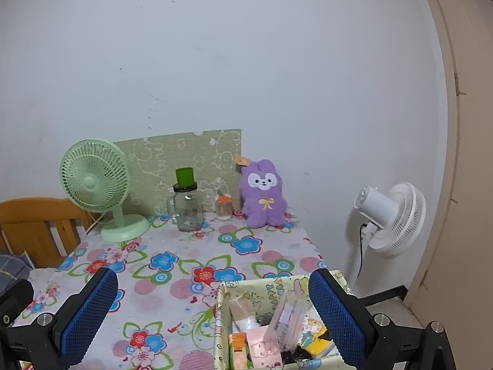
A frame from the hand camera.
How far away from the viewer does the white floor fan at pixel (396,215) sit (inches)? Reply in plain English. From the viewpoint of this photo, the white floor fan at pixel (396,215) is 23.6 in away.
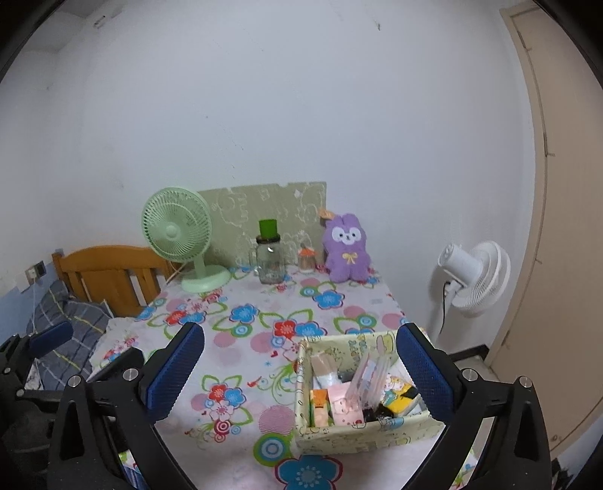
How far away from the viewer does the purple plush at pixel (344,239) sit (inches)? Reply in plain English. From the viewpoint of this photo, the purple plush at pixel (344,239) is 26.9 in away.
